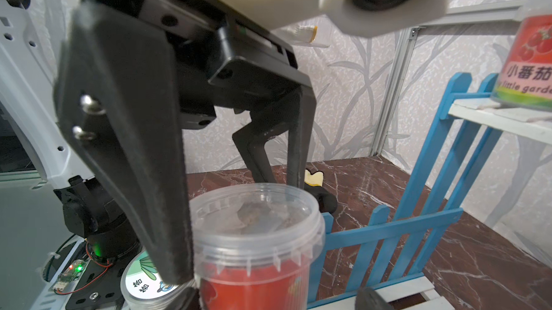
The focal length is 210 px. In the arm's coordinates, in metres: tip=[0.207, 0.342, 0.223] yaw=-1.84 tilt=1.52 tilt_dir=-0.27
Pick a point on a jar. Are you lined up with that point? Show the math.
Jar: at (256, 279)
Spot straight below the gripper: (278, 295)
Error right in the picture ≈ -0.009 m
Error up in the picture ≈ -0.009 m, ignoring height (the point only appears above the landing spot because of the viewpoint)
Picture right, in the arm's axes = (cos(yaw), sin(yaw)) = (cos(-1.84), sin(-1.84)) = (-0.266, -0.964)
Picture up, in the arm's axes = (-sin(yaw), cos(yaw)) = (0.964, -0.266)
Move = error right * picture right + error up * picture up = -0.009 * (-0.266, -0.964) + (-0.009) * (0.964, -0.266) = (-0.006, 0.011) m
New position = tip + move = (0.207, 0.342) + (-0.006, 0.011) = (0.201, 0.353) m
Distance to move = sqrt((-0.006)^2 + 0.011^2) = 0.013 m
Lined up (within 0.02 m)? 0.013 < 0.02, so yes
